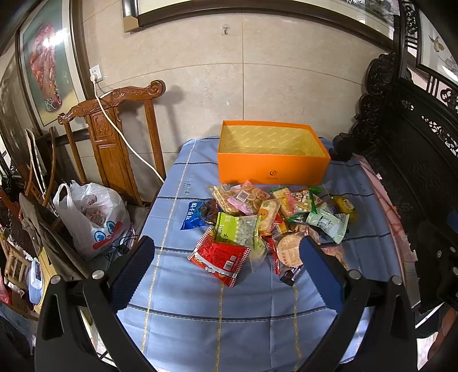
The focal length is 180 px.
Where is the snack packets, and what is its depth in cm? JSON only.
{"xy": [269, 222], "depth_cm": 36.5}
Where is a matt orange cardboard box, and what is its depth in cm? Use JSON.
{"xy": [272, 168], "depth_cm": 49.5}
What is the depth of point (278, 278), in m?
0.34
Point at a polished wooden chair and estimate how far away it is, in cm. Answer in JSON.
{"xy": [111, 143], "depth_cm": 62.7}
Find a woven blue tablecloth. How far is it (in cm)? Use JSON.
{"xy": [229, 309], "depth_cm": 30.1}
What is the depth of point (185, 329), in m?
0.27
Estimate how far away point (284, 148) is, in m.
0.68
